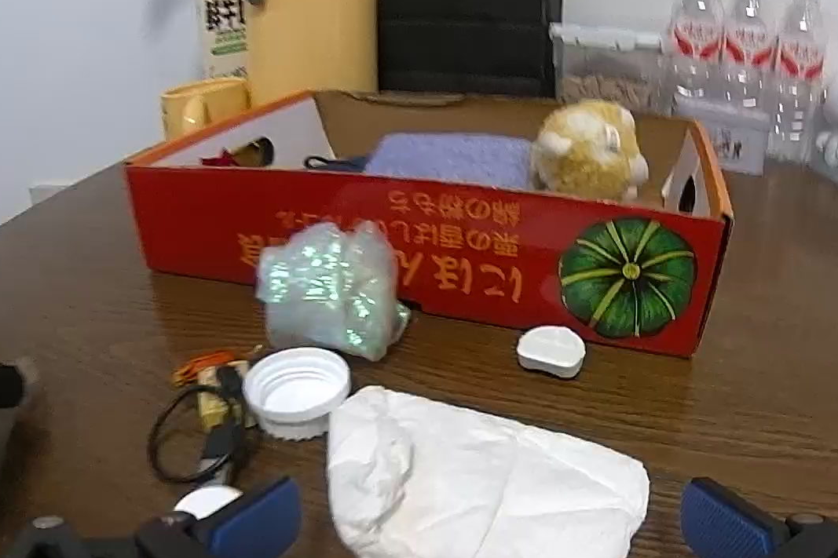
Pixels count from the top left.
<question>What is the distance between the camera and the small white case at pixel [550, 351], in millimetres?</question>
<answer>243 millimetres</answer>
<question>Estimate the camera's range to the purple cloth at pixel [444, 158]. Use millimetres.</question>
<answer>317 millimetres</answer>
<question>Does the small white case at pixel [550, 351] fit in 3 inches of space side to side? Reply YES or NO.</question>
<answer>YES</answer>
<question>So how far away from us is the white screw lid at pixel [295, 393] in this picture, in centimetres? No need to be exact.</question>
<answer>21 centimetres</answer>
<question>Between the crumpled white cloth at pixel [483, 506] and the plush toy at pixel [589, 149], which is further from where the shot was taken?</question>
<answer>The plush toy</answer>
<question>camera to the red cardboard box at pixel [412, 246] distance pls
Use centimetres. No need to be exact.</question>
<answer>26 centimetres</answer>
